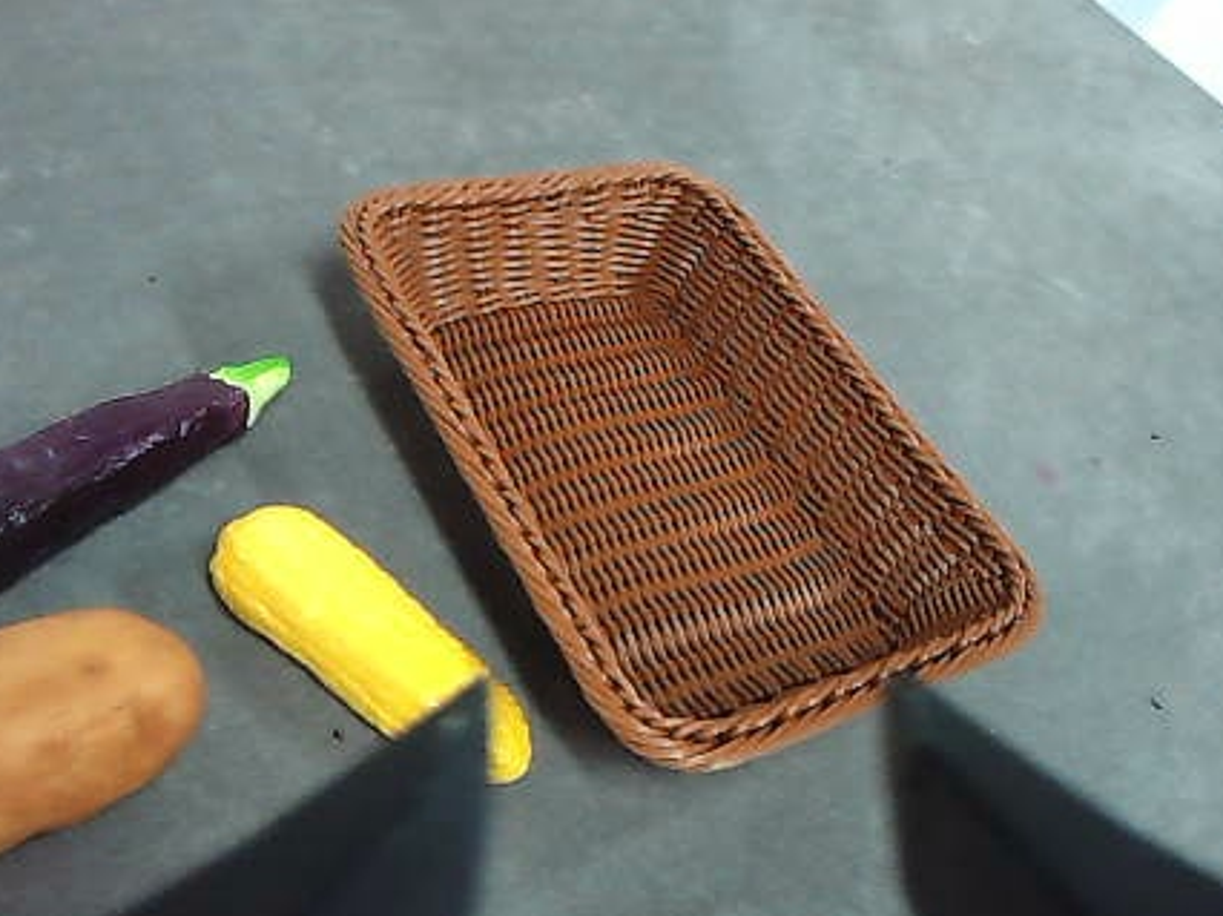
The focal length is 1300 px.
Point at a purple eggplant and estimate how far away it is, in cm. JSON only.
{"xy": [41, 486], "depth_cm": 44.0}
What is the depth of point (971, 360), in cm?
70.4
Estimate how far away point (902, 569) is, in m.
0.544
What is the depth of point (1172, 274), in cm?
82.9
